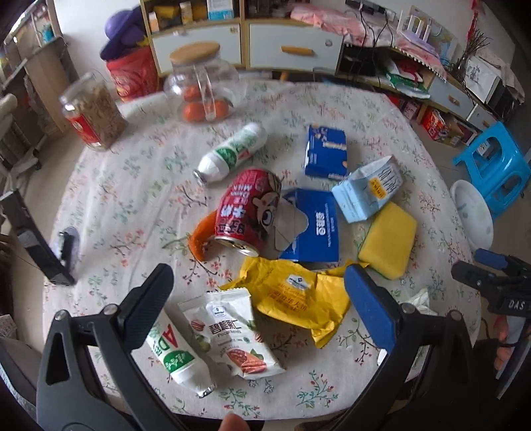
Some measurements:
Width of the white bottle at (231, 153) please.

About 3.7 centimetres.

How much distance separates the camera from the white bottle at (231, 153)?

It's roughly 24.9 centimetres from the lens.

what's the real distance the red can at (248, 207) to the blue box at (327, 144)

16.6 centimetres or so.

